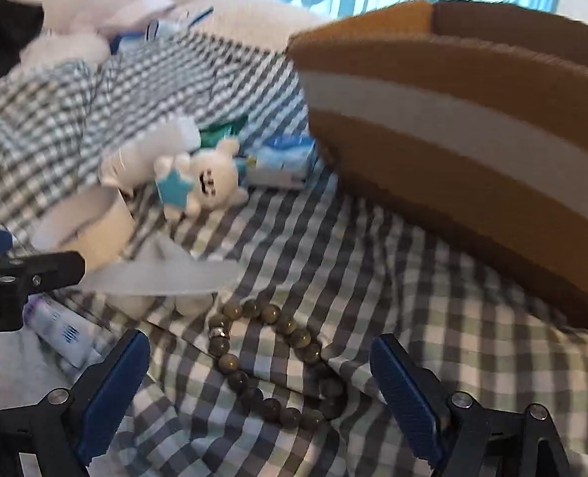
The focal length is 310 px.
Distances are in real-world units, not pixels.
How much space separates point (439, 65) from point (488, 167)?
55 mm

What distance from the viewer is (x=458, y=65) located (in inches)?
4.27

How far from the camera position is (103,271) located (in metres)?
0.181

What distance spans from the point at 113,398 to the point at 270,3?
78.8cm

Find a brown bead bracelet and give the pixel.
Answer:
(242, 382)

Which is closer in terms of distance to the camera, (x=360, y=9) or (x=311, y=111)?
(x=311, y=111)

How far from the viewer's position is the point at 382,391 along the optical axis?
97mm

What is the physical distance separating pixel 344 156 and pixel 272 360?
0.496 ft

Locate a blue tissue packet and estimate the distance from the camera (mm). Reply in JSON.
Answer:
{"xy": [284, 160], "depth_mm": 246}

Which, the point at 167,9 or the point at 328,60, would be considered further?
the point at 167,9

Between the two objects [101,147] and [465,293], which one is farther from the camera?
[101,147]

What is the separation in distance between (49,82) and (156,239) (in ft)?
0.867

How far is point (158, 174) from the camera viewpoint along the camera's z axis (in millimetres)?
208

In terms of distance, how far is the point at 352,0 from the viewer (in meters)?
1.191

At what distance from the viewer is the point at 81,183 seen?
23.4 cm

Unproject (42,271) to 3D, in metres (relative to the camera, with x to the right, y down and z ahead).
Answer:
(-0.113, 0.014, 0.105)

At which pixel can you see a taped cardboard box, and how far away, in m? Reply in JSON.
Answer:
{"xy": [486, 155], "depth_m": 0.127}

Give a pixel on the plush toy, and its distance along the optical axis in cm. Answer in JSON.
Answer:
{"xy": [207, 180], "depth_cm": 21.0}

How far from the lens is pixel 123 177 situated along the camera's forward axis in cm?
22.7

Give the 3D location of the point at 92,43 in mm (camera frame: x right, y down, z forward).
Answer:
(-370, -385, 408)

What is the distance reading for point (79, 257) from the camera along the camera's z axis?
13.4 cm
